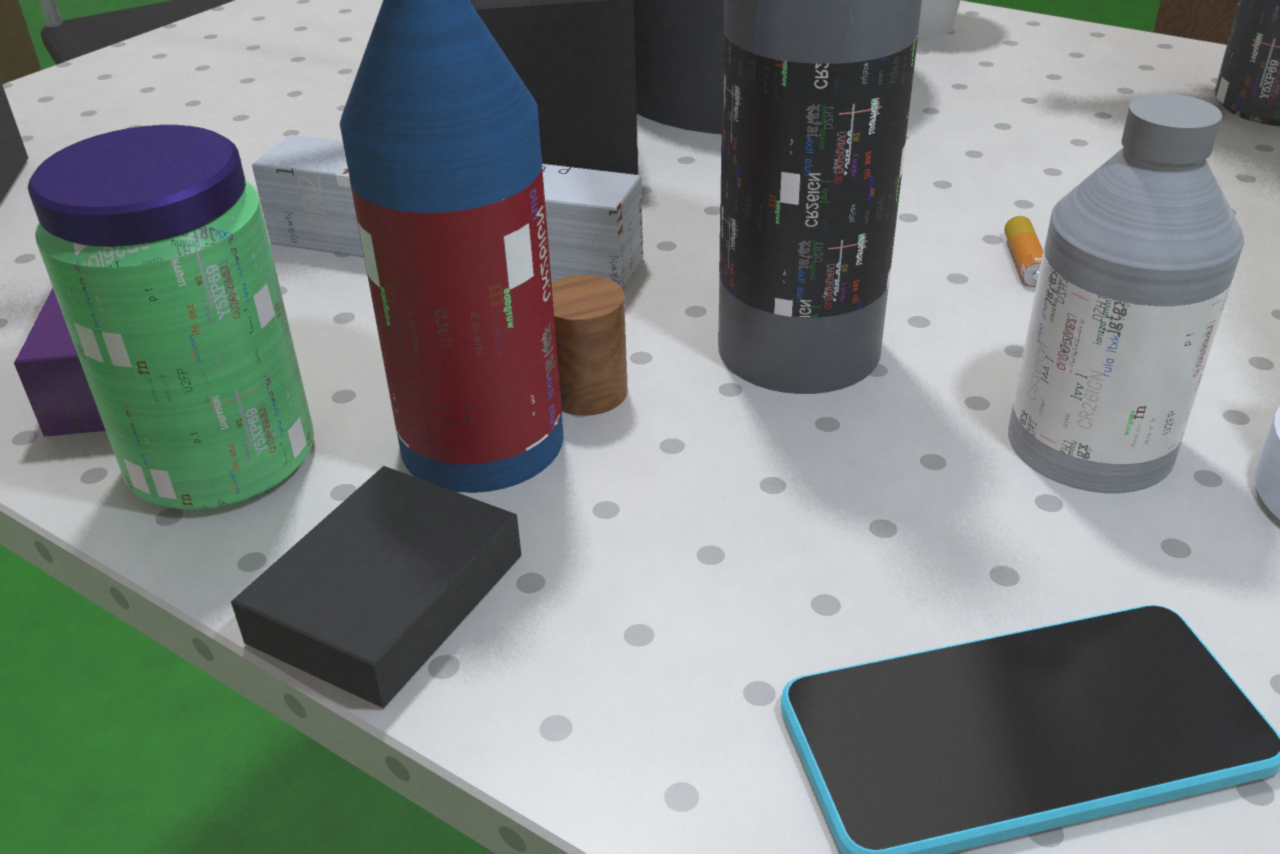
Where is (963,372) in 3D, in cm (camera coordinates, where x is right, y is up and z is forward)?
(14.7, 2.5, 54.4)

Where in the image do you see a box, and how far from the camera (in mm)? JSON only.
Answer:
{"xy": [379, 583], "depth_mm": 413}

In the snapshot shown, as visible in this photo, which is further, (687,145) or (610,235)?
(687,145)

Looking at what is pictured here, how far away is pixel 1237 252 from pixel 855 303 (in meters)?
0.148

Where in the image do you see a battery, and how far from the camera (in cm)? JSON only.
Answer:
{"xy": [1024, 248], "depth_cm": 60.7}

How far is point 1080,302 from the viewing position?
0.437 meters

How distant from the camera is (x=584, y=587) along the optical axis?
0.441m

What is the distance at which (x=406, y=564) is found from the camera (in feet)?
1.379

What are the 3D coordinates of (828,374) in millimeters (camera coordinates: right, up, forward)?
(83, 23, 529)

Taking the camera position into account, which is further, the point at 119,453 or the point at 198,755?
the point at 198,755

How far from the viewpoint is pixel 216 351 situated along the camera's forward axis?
43.7 cm

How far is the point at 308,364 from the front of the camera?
563 millimetres

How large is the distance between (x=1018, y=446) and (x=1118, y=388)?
2.25 inches

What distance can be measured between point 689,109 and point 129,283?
429 mm

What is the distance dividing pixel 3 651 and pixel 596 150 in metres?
1.282

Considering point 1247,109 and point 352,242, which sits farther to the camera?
point 1247,109

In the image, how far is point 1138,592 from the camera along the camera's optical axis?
432 mm

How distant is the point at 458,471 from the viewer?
1.571ft

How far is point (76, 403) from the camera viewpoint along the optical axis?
514 mm
